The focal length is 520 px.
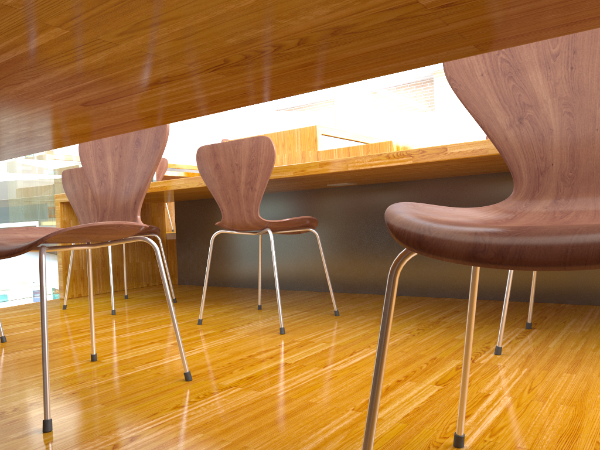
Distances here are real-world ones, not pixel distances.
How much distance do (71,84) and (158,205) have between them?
9.90 feet

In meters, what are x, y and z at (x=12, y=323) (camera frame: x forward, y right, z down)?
(2.25, -1.24, 0.43)

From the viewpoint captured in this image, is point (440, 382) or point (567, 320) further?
point (567, 320)

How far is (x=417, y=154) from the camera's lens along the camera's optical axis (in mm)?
1698

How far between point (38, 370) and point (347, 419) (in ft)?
3.12

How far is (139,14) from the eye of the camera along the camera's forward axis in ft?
1.38

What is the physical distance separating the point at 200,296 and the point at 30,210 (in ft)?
3.47

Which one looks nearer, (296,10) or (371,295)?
(296,10)

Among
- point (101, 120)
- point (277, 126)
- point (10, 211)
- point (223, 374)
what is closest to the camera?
point (101, 120)

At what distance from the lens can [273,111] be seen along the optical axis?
28.5ft

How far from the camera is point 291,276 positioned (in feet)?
9.59

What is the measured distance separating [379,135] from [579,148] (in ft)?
22.9

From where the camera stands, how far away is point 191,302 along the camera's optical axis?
2.65 m

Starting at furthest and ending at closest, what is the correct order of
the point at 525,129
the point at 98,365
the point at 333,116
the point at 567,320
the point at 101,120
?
the point at 333,116 > the point at 567,320 > the point at 98,365 > the point at 101,120 > the point at 525,129

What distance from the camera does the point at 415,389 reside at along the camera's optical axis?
1156 mm

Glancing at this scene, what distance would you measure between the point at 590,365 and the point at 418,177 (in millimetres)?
1188

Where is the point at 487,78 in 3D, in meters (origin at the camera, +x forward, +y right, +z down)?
(0.80, 0.29, -0.22)

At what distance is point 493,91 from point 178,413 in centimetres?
85

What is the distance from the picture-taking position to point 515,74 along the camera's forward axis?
2.55 feet

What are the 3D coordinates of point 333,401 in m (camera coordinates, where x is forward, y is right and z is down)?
(1.11, 0.07, 0.37)

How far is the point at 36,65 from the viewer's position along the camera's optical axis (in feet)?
1.75

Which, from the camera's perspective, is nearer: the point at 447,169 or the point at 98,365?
the point at 98,365

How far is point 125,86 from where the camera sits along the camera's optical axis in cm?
63
